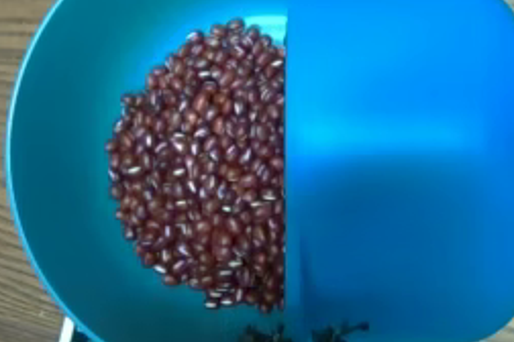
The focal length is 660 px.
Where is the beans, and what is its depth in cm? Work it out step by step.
Pixel: (198, 161)
Edge pixels: (194, 287), (196, 30)
Size in the image = sqrt((196 - 194)^2 + (287 - 30)^2) = 257 px
Actual size ≈ 10.9 cm
Distance from the camera = focal length * actual size / size in the image = 660 * 10.9 / 257 = 28.0 cm
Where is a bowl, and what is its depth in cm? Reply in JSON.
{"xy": [72, 151], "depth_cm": 26.2}
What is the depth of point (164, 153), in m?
0.27
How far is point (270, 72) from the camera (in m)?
0.28
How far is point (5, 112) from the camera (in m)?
0.34
